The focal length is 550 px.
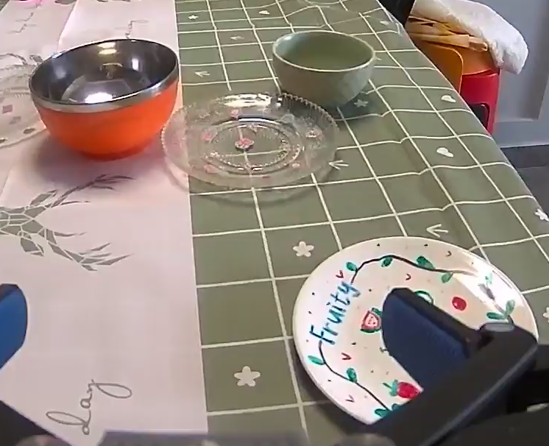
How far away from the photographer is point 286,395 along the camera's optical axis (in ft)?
0.955

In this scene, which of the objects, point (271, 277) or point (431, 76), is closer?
point (271, 277)

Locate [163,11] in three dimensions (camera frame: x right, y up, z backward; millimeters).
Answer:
(-157, 302, -738)

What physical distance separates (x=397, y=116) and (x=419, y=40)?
0.659 metres

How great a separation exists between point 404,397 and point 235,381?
0.092 meters

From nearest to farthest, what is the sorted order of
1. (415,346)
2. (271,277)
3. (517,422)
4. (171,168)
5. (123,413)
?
1. (517,422)
2. (415,346)
3. (123,413)
4. (271,277)
5. (171,168)

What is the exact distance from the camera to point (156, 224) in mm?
394

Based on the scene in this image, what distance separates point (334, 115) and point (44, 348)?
1.118ft

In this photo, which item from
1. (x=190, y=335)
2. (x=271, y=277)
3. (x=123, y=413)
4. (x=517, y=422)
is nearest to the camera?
(x=517, y=422)

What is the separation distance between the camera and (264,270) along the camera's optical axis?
0.363 metres

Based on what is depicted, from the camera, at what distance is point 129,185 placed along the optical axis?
1.399 feet

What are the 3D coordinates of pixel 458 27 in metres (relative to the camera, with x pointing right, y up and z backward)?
(0.399, 0.400, -1.074)

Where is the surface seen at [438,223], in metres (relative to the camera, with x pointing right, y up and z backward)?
(0.123, -0.002, -0.400)

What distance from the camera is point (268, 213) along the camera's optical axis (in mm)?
408

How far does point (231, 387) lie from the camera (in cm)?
29.4

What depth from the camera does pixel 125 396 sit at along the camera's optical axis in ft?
0.932

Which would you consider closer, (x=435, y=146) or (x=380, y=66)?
(x=435, y=146)

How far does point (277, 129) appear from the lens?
0.491 meters

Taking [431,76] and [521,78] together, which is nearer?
[431,76]

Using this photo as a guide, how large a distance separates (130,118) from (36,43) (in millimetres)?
357

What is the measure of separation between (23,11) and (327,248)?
683 mm

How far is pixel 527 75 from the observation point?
154.8 centimetres

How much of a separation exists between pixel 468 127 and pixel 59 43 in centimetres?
50.6
